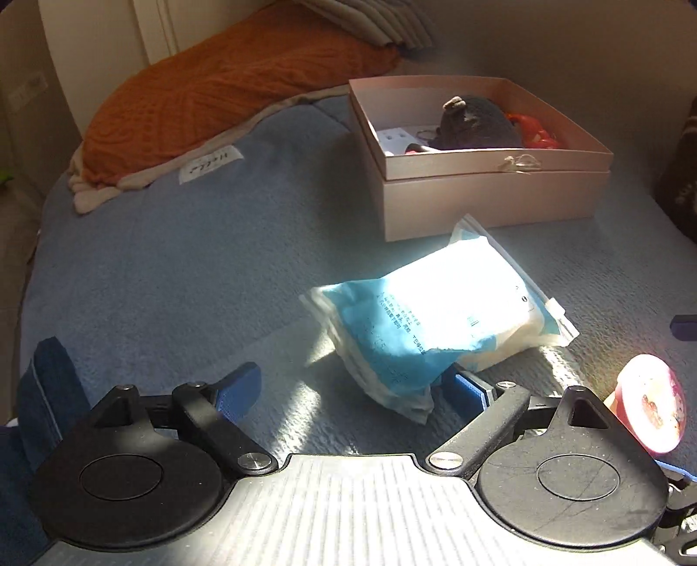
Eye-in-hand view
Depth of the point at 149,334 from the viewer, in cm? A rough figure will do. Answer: 20 cm
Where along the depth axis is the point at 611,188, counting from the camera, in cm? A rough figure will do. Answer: 25 cm
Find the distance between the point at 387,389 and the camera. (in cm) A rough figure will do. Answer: 13 cm
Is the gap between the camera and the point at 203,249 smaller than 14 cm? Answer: no
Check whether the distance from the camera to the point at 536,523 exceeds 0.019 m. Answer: yes
